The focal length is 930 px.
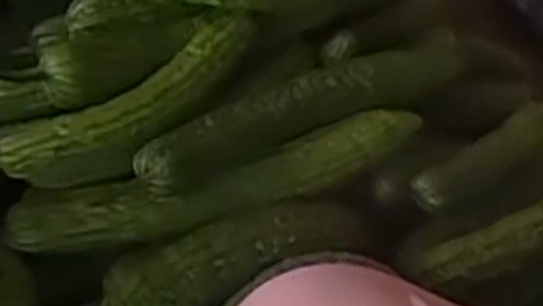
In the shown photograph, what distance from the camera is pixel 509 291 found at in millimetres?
664

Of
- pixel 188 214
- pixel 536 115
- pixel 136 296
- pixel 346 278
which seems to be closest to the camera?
pixel 346 278

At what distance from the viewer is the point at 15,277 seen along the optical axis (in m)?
0.649

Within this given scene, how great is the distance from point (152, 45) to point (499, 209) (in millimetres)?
293

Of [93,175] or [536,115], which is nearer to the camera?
[93,175]

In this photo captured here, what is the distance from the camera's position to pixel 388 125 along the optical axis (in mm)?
709

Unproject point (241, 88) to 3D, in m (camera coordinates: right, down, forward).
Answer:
(-0.023, -0.049, 0.705)

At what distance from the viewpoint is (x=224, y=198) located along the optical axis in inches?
26.87

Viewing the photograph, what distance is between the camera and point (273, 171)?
2.251ft

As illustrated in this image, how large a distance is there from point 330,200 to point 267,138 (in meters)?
0.067

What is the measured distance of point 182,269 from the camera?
0.625 m

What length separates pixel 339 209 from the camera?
0.686 meters

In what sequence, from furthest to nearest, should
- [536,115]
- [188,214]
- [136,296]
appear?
[536,115]
[188,214]
[136,296]

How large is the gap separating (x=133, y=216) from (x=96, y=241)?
0.110 feet

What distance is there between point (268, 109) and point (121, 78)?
109 millimetres

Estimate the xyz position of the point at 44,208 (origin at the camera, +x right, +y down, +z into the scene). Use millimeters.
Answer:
(-160, 39, 659)

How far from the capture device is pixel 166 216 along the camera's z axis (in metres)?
0.670

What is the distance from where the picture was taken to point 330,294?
0.442 m

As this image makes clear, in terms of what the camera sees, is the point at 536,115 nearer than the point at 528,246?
No

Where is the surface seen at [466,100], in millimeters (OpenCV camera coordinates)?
(166, -44, 788)

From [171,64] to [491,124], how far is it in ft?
0.989

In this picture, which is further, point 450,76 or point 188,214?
point 450,76
